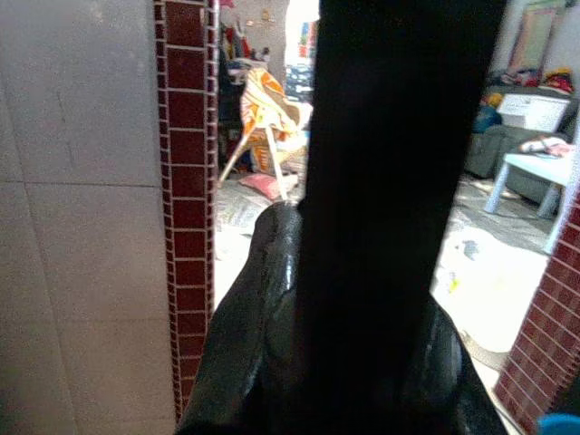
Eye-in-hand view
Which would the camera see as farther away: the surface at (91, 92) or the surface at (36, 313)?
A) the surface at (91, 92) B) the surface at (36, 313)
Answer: B)
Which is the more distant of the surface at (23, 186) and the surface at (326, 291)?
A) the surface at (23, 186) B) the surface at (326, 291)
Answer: A)
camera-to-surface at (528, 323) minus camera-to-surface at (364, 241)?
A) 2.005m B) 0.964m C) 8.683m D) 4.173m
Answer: B)
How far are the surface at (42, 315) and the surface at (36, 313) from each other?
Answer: 0.009m.
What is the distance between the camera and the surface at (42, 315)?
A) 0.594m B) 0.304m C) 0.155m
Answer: A)
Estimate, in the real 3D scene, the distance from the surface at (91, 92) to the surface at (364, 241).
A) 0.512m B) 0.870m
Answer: A)
